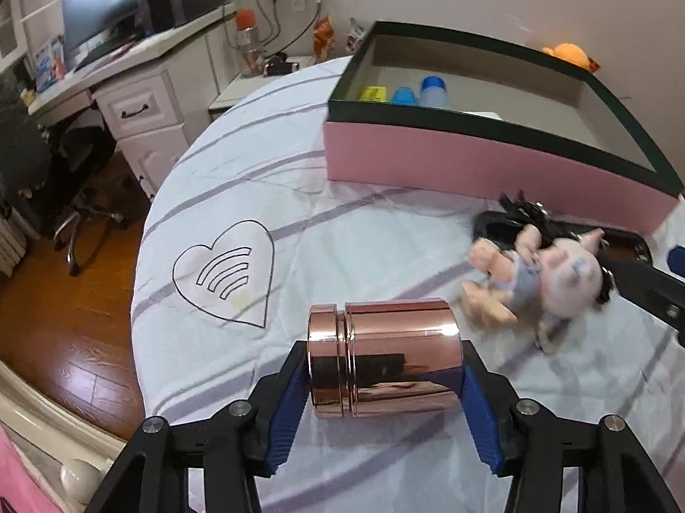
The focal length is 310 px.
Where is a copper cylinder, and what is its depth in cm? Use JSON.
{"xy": [377, 357], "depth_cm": 9.5}
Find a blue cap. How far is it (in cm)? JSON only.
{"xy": [431, 82], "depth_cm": 24.1}
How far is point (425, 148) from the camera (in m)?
0.175
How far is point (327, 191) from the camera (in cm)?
19.3
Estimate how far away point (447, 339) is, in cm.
9.9
